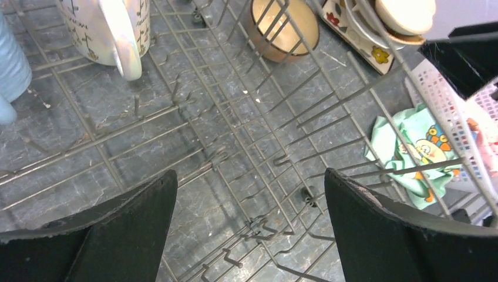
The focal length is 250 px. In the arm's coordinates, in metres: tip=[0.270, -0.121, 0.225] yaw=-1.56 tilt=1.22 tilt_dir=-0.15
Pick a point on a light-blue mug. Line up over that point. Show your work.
Light-blue mug: at (16, 74)
Where the gripper would land: (188, 200)
Offset right in the image ≈ -0.180 m
Offset up in the image ≈ 0.105 m
Image right, in the arm's axes = (cos(yaw), sin(yaw)) = (cos(-1.56), sin(-1.56)) = (0.011, -1.000)
Image up, in the arm's axes = (-sin(yaw), cos(yaw)) = (1.000, 0.011)
Move = offset right × image right + offset up × image up = -0.180 × (0.011, -1.000) + 0.105 × (1.000, 0.011) = (0.103, 0.181) m
New position = tip + move = (0.270, -0.121) + (0.103, 0.181) = (0.373, 0.060) m
Distance to move = √(0.103² + 0.181²) = 0.208 m
Already lined up (within 0.02 m)? 0.208 ≥ 0.02, so no
